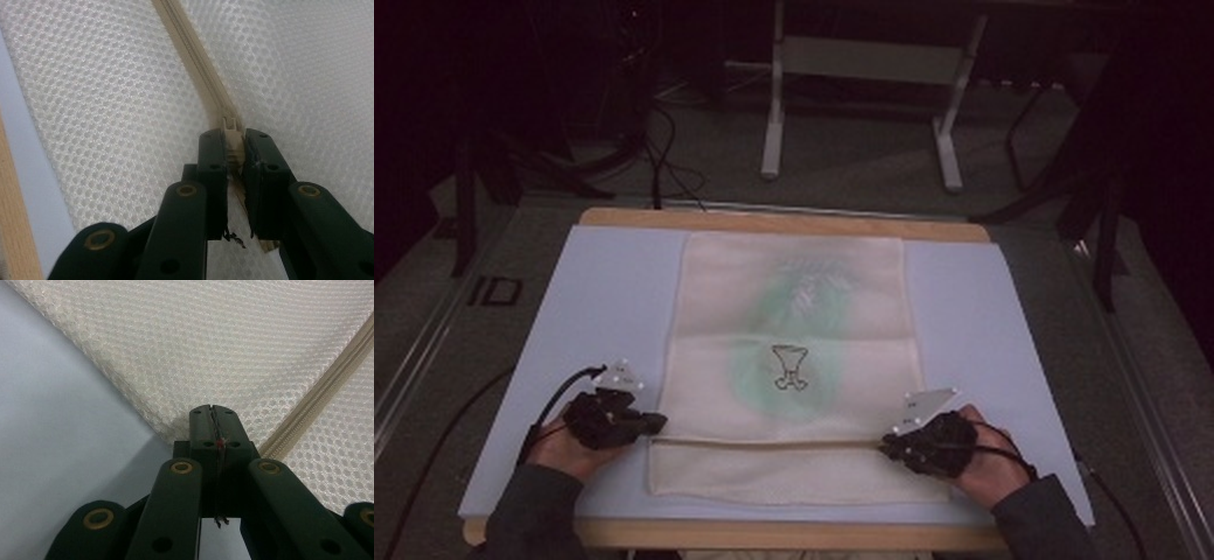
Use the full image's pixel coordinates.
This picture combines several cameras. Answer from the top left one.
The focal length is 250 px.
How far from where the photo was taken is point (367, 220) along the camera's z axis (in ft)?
0.311

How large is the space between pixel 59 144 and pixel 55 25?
0.059m

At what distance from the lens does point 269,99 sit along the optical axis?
0.109 metres

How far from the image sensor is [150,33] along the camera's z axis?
123 millimetres

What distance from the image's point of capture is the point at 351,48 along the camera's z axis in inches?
5.47

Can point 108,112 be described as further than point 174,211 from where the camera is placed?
Yes

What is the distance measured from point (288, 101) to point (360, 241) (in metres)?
0.072

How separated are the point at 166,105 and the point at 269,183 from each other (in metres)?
0.059

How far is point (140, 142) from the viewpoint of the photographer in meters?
0.108

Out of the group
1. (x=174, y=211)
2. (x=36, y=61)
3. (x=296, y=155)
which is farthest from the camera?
(x=36, y=61)

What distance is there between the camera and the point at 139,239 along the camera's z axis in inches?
2.53

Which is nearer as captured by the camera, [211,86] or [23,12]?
[211,86]

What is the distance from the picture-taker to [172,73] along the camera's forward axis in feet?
0.382

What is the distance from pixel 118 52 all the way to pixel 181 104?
39 millimetres

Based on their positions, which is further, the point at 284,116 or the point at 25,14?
the point at 25,14

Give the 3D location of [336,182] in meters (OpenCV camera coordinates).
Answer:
(0.060, 0.017, 0.098)

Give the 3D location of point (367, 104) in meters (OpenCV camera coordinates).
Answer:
(0.093, -0.018, 0.123)

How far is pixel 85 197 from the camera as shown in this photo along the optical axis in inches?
4.08

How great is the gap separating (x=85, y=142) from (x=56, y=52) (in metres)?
0.048

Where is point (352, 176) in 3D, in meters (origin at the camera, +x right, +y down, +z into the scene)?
(0.068, 0.015, 0.099)

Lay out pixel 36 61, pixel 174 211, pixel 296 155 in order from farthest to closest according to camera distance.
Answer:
pixel 36 61 > pixel 296 155 > pixel 174 211

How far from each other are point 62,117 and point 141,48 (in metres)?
0.047

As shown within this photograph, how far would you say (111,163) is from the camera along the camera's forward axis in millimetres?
105
